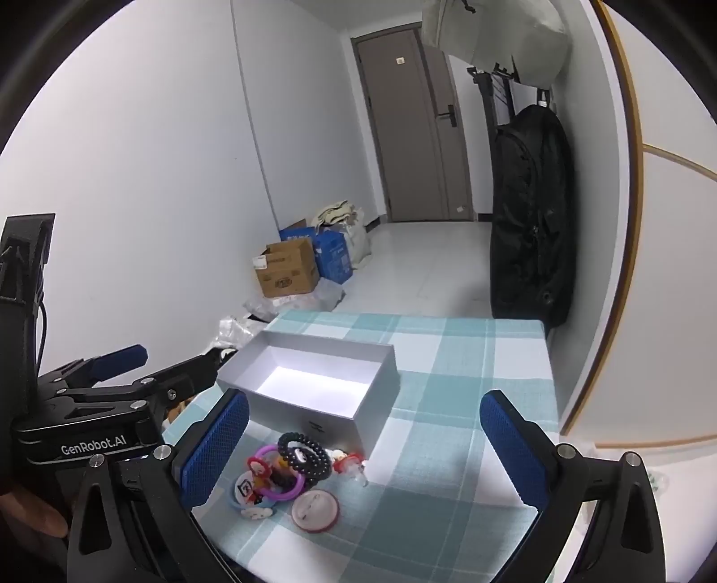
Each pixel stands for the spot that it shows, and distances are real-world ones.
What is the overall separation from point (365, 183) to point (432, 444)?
247.9 cm

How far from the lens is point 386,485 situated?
0.656ft

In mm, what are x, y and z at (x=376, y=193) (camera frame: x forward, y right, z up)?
(2508, 98, 1134)

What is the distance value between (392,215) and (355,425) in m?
2.640

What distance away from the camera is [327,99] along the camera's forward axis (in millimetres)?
1666

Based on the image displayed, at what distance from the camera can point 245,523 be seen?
6.81 inches

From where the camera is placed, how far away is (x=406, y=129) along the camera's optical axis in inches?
81.40

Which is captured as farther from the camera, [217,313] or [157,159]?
[217,313]

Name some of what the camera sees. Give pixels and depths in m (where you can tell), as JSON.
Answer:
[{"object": "small red charm", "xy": [350, 464], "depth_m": 0.212}, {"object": "black bead bracelet", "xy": [305, 455]}, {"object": "badge", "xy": [247, 493], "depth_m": 0.194}, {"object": "purple ring bangle", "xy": [280, 487]}]

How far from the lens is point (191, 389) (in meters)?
0.115

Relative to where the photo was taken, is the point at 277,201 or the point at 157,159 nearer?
the point at 157,159

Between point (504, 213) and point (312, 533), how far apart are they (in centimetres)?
50.3

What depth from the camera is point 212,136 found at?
36.99 inches

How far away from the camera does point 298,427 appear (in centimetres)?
24.0

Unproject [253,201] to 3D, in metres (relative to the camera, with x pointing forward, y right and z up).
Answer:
(1.252, -0.577, 0.563)

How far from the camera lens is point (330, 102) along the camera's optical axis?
1.698 metres

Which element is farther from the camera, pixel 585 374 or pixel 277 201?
pixel 277 201

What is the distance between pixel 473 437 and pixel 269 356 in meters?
0.271
